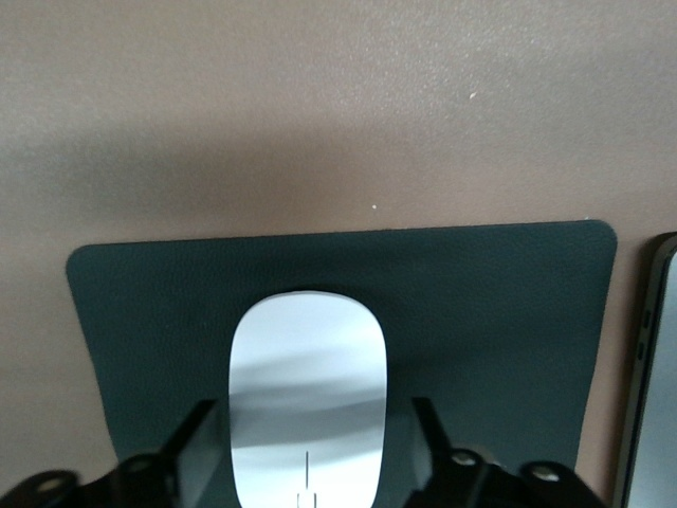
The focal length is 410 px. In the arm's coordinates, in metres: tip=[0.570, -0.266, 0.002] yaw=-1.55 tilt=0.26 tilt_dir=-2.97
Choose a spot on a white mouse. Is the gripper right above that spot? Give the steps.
White mouse: at (307, 392)
Spot straight below the gripper: (316, 413)
Gap right in the picture ~ -0.002 m
Gap up in the picture ~ 0.017 m
Picture right, in the arm's axes = (cos(yaw), sin(yaw)) = (cos(-1.55), sin(-1.55)) = (0.021, -1.000)
Picture up, in the arm's axes = (-sin(yaw), cos(yaw)) = (1.000, 0.021)
Move = gap right * picture right + gap up * picture up = -0.002 * (0.021, -1.000) + 0.017 * (1.000, 0.021) = (0.017, 0.002) m
Goal = tip + move = (0.570, -0.266) + (0.017, 0.002) = (0.587, -0.264) m
Length of the move = sqrt(0.017**2 + 0.002**2) = 0.017 m
Lined up (within 0.02 m)? 0.017 < 0.02, so yes
